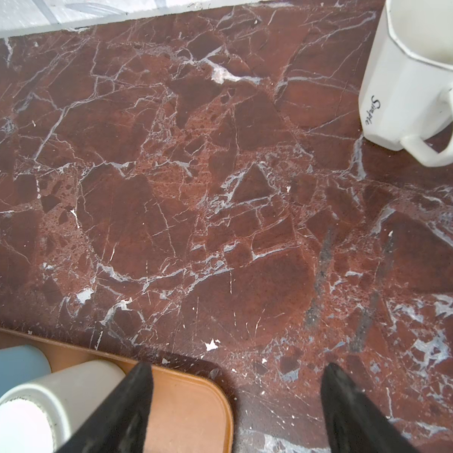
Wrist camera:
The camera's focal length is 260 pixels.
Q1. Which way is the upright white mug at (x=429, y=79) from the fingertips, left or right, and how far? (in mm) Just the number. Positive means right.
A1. 123

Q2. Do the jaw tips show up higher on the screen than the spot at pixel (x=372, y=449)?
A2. yes

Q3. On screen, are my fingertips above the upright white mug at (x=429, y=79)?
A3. no

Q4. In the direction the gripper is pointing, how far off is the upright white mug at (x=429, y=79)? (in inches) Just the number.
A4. 4.5

